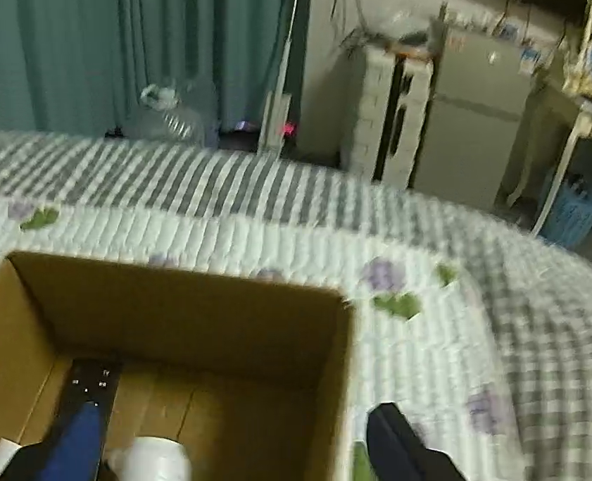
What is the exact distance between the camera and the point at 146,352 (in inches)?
11.38

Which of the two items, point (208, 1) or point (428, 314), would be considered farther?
point (208, 1)

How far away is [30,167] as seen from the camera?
0.455 metres

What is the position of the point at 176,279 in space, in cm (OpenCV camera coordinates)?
(-6.5, 2.1, 23.1)

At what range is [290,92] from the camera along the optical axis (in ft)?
6.559

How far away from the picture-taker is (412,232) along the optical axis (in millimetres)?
449

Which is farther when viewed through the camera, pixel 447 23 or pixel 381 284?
pixel 447 23

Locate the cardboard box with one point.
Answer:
(326,381)

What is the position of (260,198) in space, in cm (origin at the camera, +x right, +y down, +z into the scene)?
(-3.6, -4.3, 44.7)

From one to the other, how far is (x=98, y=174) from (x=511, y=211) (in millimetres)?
1963

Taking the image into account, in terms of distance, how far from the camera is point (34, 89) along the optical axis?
4.215 ft

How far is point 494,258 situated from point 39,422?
433 mm

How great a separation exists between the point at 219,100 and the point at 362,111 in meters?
0.808

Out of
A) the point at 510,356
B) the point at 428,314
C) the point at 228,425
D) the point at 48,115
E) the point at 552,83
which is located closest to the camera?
the point at 228,425

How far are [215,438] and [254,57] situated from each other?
1989mm

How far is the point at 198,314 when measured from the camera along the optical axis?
0.821ft

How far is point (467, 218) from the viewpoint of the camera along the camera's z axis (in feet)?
1.576

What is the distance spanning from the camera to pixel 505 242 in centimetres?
44.3
